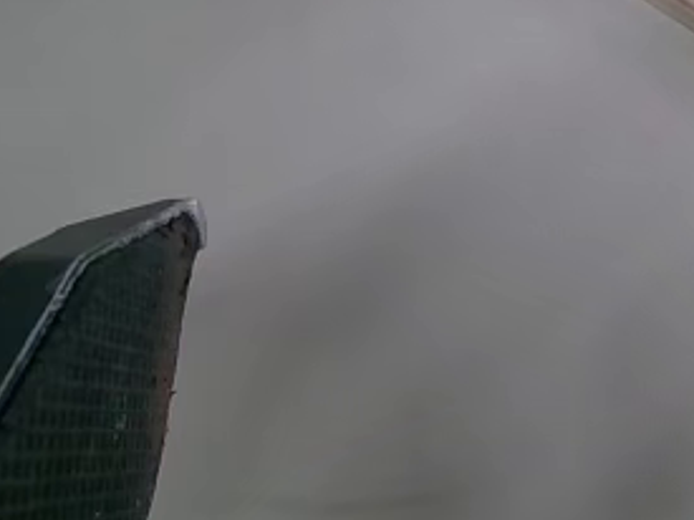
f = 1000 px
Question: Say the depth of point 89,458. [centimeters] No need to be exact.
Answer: about 8 cm

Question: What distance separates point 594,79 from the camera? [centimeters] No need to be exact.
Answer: about 23 cm

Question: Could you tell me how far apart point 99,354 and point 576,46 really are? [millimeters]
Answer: about 187 mm

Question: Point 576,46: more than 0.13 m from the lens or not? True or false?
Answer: true

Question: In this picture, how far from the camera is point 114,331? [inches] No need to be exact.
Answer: about 3 in

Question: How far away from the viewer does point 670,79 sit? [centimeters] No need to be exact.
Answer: about 23 cm

